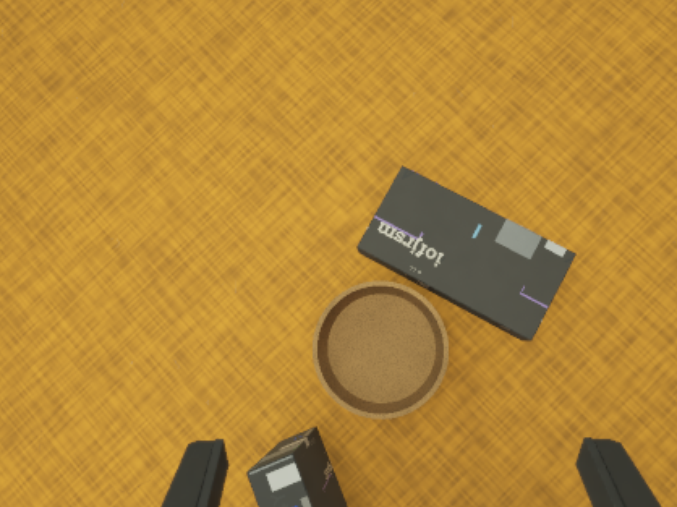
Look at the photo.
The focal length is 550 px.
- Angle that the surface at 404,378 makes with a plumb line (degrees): 90
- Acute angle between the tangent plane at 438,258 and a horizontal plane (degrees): 0
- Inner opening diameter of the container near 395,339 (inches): 4
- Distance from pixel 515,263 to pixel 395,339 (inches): 4
